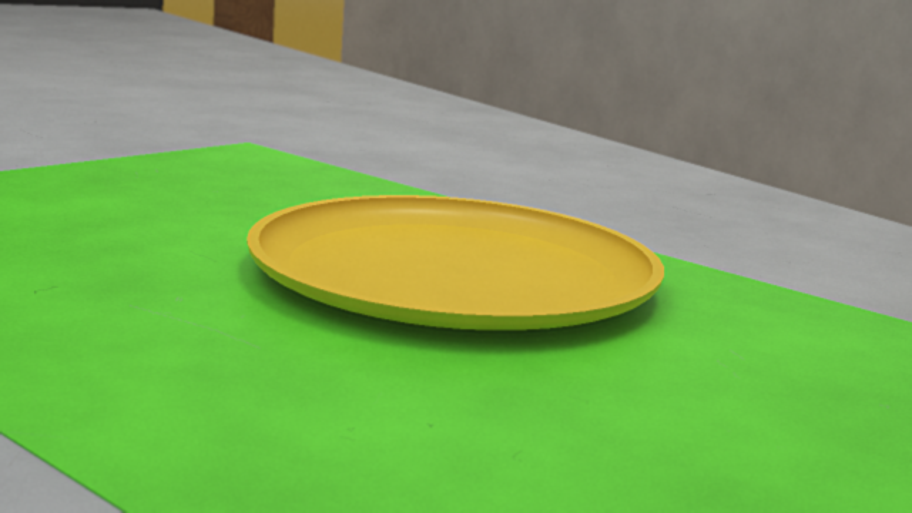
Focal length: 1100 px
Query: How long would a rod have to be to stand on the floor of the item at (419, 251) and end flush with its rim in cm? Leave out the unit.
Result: 0.8
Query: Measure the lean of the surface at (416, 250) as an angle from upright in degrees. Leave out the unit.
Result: 90
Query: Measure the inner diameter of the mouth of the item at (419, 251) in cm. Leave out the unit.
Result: 13.2
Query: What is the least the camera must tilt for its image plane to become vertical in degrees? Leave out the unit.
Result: 16
